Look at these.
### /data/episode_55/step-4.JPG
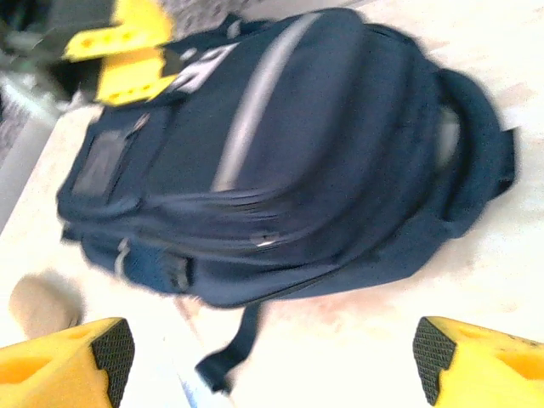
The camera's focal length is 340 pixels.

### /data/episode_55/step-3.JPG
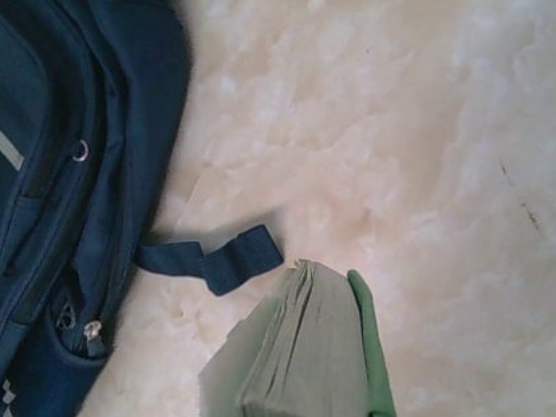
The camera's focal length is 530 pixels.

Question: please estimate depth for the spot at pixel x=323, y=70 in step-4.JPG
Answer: Looks like 220 millimetres.

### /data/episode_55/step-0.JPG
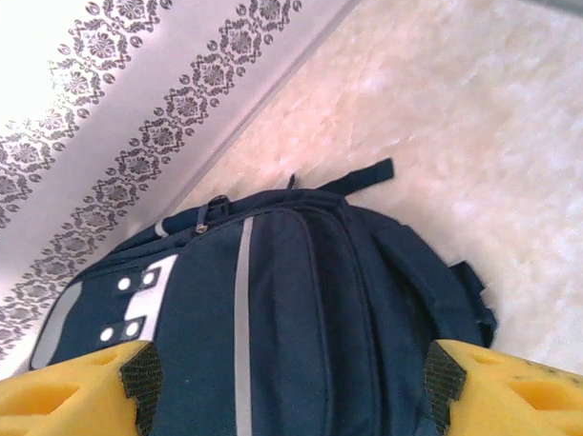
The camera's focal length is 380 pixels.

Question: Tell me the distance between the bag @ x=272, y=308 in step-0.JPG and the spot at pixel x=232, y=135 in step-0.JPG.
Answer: Best guess: 363 millimetres.

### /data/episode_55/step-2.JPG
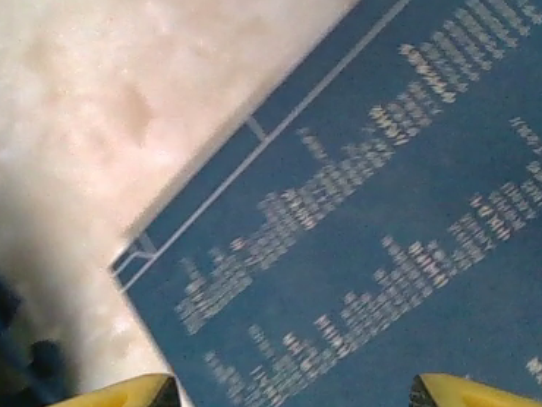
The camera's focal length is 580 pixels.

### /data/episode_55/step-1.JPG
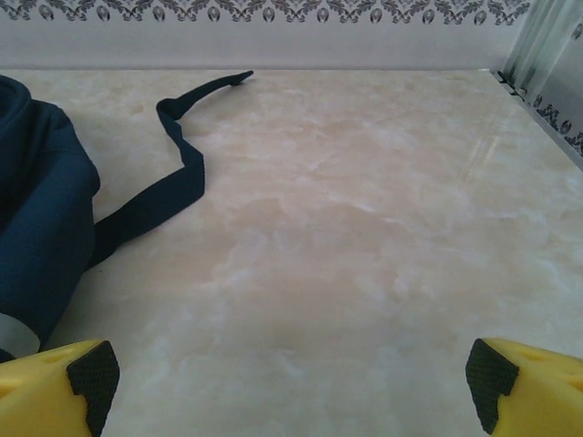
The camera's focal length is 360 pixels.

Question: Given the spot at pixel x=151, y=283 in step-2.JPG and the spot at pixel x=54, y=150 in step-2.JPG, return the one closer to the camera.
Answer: The spot at pixel x=151, y=283 in step-2.JPG is closer to the camera.

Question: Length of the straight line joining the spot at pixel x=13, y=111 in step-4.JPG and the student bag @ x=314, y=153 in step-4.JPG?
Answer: It's about 848 millimetres.

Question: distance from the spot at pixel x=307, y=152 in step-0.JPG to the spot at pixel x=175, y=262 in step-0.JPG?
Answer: Close to 206 millimetres.

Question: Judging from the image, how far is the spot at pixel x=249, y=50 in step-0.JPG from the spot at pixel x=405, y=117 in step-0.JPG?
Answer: About 262 millimetres.

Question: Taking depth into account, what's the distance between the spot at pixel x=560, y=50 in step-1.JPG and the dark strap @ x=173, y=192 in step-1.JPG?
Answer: That's roughly 440 millimetres.

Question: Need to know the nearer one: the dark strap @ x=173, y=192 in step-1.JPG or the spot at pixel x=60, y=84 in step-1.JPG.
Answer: The dark strap @ x=173, y=192 in step-1.JPG is closer.

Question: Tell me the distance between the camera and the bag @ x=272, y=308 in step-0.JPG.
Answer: 288 millimetres, roughly.

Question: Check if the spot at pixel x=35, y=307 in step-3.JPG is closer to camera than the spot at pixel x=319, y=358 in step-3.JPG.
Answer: no

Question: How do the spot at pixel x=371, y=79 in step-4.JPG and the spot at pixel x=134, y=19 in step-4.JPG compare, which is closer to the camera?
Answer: I'd say the spot at pixel x=134, y=19 in step-4.JPG.

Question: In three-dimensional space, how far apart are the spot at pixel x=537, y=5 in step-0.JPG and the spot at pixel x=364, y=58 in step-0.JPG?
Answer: Just about 182 millimetres.

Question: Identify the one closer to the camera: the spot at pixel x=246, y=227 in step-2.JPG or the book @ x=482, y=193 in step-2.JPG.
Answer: The book @ x=482, y=193 in step-2.JPG.

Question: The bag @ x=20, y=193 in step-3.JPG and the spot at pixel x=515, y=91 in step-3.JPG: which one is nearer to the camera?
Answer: the spot at pixel x=515, y=91 in step-3.JPG

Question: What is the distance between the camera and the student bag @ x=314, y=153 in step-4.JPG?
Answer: The depth is 205 millimetres.

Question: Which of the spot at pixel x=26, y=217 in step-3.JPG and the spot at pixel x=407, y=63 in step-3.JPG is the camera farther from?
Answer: That would be the spot at pixel x=26, y=217 in step-3.JPG.

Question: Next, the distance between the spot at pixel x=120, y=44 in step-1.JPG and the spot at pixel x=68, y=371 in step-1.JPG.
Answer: It comes to 432 millimetres.

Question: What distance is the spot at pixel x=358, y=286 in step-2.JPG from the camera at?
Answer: Roughly 133 millimetres.

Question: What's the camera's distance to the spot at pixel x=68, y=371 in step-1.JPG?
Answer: It's 75 millimetres away.

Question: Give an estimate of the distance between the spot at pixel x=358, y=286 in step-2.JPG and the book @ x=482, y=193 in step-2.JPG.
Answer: That's roughly 35 millimetres.

